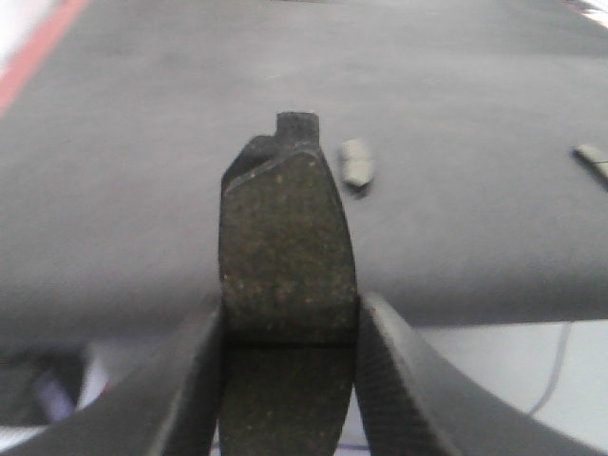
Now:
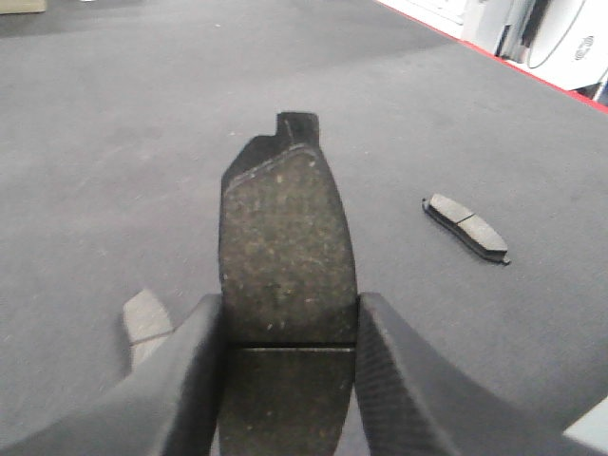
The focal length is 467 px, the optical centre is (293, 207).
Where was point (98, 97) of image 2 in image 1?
[338, 43]
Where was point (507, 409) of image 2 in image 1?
on the gripper
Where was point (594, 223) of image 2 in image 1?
out of view
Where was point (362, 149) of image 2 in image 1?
[532, 108]
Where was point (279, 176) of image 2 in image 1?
moved
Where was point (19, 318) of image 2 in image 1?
hidden
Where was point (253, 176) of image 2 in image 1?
moved
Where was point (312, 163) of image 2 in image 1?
moved
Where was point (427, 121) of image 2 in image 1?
[599, 103]
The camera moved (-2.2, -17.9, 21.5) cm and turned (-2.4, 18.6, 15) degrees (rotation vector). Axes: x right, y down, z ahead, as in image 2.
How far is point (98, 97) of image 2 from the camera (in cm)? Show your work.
Same point in image 1: (338, 43)
Lens distortion: small
With the camera's turn undone = (338, 43) rotated by (2.4, -18.6, -15) degrees = (136, 28)
Disparity in y = 28 - 97 = -69 px
Pixels from centre = 28 - 207 = -179 px
Depth = (focal length * move down - pixels from centre * move ahead) / disparity = (467 * (-17.9) - (-179) * 21.5) / (-69) = (-8359.3 - (-3848.5)) / (-69) = -4510.8 / (-69) = 65.4 cm
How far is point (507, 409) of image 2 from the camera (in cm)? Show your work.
Same point in image 1: it moves with the camera, so can't triangulate
Depth by eye ~ 7.5 cm
